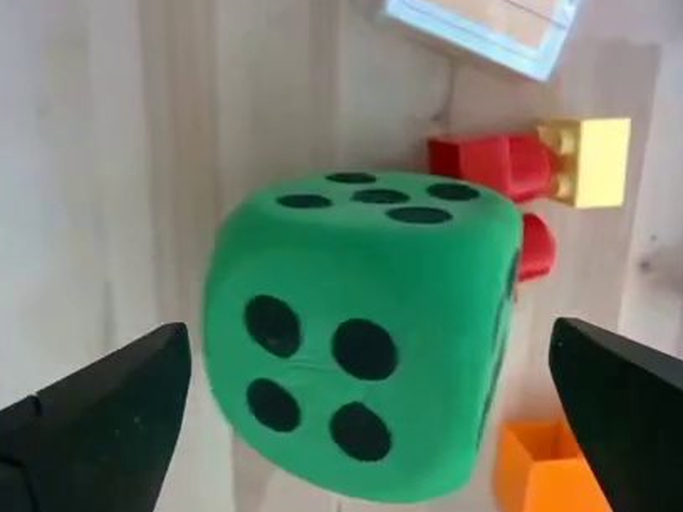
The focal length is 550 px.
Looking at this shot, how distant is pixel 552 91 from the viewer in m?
0.218

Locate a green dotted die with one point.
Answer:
(361, 336)

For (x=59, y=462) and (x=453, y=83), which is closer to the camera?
(x=59, y=462)

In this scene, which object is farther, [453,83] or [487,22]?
[453,83]

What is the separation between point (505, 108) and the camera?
0.217m

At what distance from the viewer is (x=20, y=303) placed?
20.7 centimetres

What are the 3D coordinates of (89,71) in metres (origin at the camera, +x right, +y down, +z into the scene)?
(-0.088, -0.065, 0.190)

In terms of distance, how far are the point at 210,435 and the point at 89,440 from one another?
0.176 meters

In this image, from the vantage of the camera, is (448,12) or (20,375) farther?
(20,375)

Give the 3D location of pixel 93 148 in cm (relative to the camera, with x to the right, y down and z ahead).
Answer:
(-9.0, -3.9, 19.7)

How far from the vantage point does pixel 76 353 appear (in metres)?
0.216

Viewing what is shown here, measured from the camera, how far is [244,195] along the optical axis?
210mm

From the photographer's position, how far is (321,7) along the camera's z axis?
19.6 cm

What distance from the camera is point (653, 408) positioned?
0.262ft

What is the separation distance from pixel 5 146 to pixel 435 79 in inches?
6.25

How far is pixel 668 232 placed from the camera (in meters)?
0.244

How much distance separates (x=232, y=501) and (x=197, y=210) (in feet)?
0.438

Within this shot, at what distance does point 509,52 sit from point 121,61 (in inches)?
5.37
